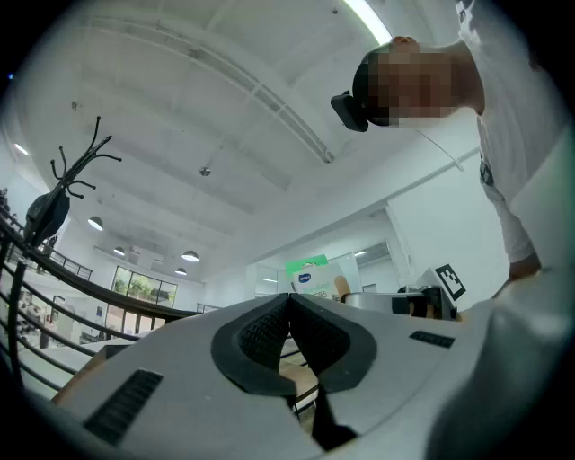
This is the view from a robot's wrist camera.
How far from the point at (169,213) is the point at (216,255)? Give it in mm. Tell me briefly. Measured in 3D, the distance from the point at (216,255) to the point at (169,213) is 2992 millimeters.
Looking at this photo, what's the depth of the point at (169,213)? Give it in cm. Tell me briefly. Measured from the camera, the point at (169,213) is 439.1 centimeters away.
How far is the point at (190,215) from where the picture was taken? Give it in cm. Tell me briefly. The point at (190,215) appears at a camera distance of 474.1 centimeters.
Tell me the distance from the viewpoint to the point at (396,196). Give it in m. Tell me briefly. Looking through the camera, the point at (396,196) is about 1.798 meters away.
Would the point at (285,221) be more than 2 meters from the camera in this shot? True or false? true
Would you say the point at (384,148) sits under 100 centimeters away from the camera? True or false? false
